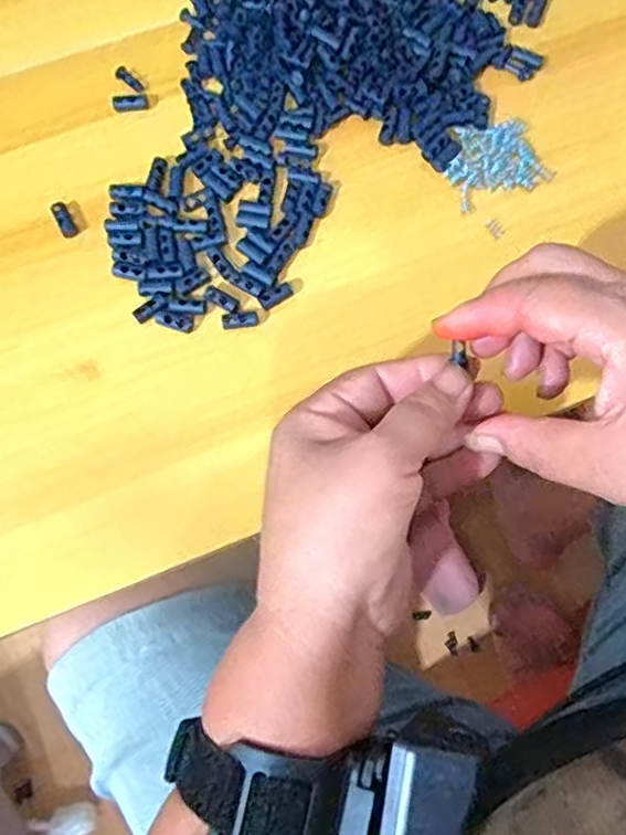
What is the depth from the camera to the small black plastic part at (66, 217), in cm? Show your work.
Edge pixels: (56, 201), (73, 237)
True size parallel to the image plane ≈ 2.1 cm
Size in the image = sqrt((73 - 56)^2 + (237 - 201)^2) = 40 px
Focal length ≈ 680 px
Depth = focal length * true size / size in the image = 680 * 2.1 / 40 = 35.7 cm
